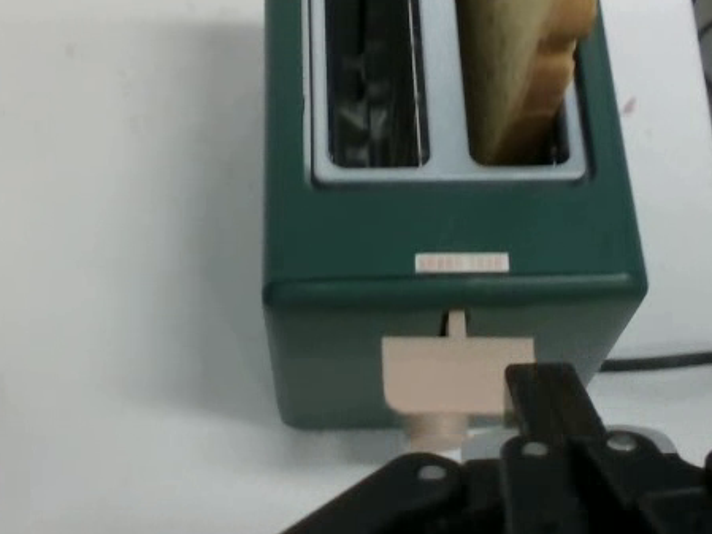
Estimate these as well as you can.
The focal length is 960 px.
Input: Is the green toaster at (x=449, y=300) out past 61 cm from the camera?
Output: No.
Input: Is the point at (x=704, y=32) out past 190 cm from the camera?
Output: No.
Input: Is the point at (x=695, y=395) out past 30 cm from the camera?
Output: Yes.
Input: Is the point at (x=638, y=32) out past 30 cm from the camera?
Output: Yes.
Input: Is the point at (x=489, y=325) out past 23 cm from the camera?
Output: Yes.
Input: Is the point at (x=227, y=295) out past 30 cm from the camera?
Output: Yes.
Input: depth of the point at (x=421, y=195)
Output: 32 cm.
